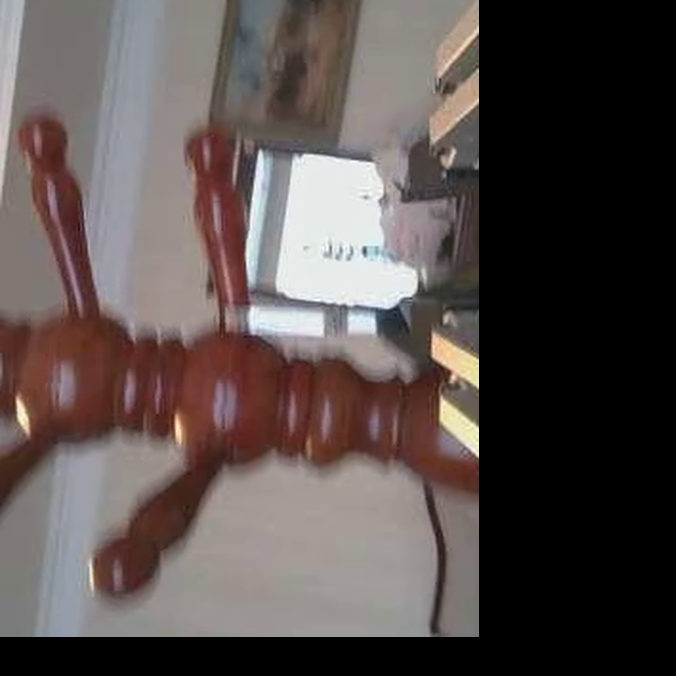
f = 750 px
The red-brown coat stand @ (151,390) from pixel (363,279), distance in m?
Roughly 3.04m.
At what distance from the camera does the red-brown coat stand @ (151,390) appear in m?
Roughly 0.44m.
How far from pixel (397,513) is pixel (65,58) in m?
Roughly 2.48m.
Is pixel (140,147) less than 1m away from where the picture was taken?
No.
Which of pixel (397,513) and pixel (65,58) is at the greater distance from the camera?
Pixel (397,513).
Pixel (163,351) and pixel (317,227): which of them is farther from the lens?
Pixel (317,227).
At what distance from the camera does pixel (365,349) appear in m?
Roughly 3.43m.
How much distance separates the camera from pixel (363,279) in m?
Roughly 3.41m.
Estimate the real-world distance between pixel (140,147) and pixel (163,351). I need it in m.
Roughly 3.23m.
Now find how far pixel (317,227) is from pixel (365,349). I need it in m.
Roughly 0.60m.
